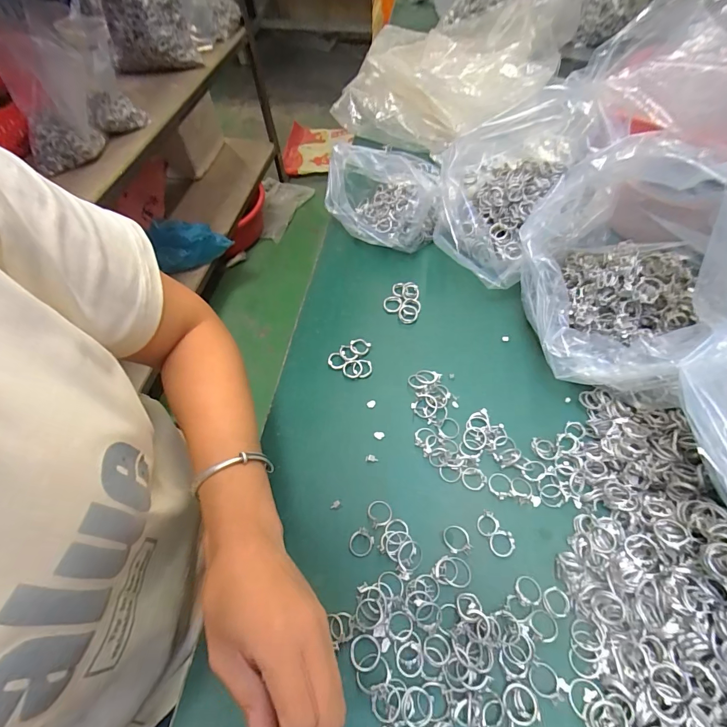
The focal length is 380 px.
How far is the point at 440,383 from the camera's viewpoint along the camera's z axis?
392 millimetres

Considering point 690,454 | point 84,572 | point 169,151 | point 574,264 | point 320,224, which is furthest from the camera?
point 320,224

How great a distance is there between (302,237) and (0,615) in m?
1.496

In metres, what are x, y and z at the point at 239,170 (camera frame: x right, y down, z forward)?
(-0.463, -0.723, 1.443)

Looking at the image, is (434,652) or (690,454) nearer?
(434,652)

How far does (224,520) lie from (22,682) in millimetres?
105

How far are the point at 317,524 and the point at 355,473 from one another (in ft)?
0.180

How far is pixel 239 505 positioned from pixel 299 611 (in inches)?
3.27

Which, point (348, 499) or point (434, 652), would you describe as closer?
point (434, 652)

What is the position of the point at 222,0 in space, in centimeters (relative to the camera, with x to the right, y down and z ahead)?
(-39.4, -101.0, 108.1)

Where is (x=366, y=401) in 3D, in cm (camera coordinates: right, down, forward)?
(0.3, 3.9, 38.7)

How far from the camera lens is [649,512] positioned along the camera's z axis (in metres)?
0.299

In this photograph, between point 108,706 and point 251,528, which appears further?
point 108,706

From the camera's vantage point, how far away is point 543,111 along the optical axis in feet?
1.385

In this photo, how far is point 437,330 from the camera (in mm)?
436

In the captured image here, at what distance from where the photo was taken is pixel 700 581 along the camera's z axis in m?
0.262

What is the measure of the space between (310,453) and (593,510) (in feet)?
0.824

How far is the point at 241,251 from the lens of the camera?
1.432 m

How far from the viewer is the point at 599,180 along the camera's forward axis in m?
0.338

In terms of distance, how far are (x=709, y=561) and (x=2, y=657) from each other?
1.274ft

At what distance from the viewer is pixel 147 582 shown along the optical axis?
24.6 centimetres

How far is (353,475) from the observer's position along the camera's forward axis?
34.6 cm

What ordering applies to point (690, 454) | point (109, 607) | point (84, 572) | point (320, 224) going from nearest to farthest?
point (84, 572), point (109, 607), point (690, 454), point (320, 224)
